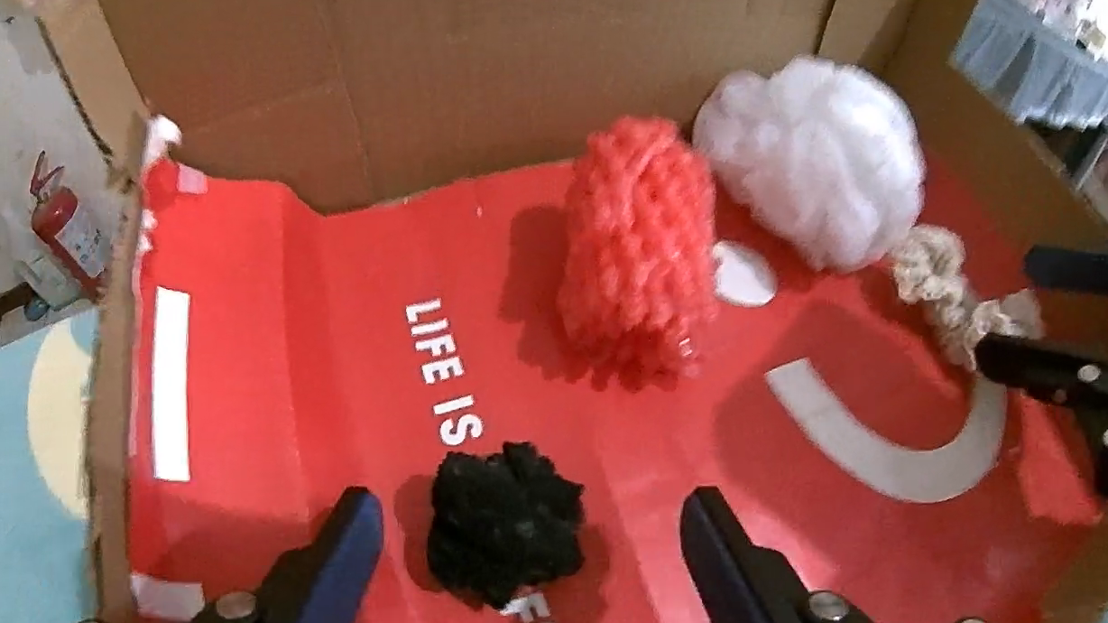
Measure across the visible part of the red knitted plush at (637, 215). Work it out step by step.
Real span ≈ 8.3 cm
Opposite edges: (637, 118), (637, 378)
Apparent span = 378 - 118 = 260 px
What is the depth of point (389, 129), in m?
0.187
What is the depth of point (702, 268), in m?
0.155
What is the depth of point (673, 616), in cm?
13.9
